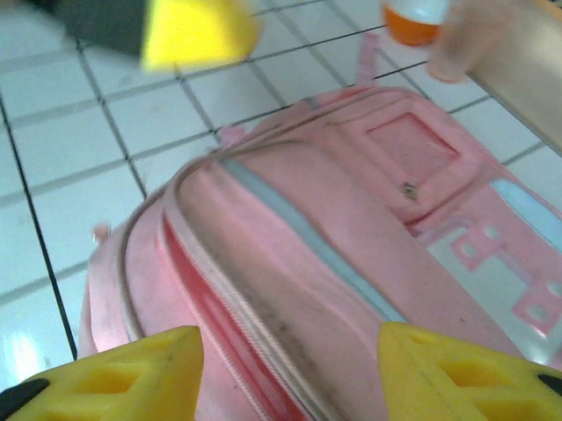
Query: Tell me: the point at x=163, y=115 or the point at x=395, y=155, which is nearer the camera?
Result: The point at x=395, y=155.
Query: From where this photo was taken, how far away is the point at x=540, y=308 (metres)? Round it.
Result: 0.25 metres.
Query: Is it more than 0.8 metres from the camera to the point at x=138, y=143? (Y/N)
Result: N.
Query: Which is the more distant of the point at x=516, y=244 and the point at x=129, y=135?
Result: The point at x=129, y=135.
